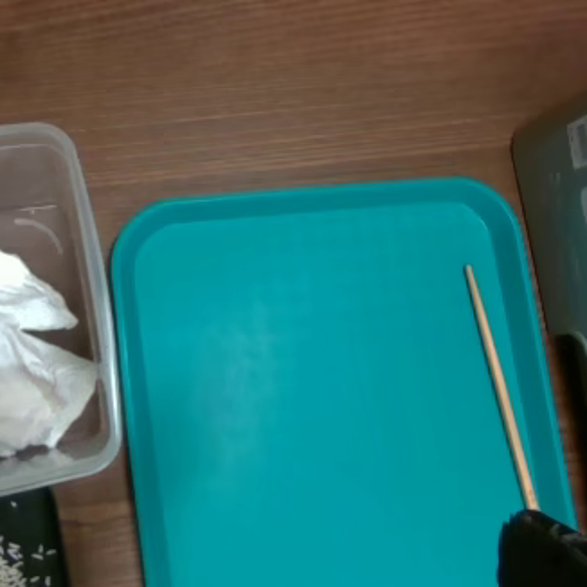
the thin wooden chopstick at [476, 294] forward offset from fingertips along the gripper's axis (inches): 13.2
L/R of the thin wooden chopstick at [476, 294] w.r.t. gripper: right
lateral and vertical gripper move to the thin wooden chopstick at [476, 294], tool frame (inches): 7.5 to the right / 3.9 down
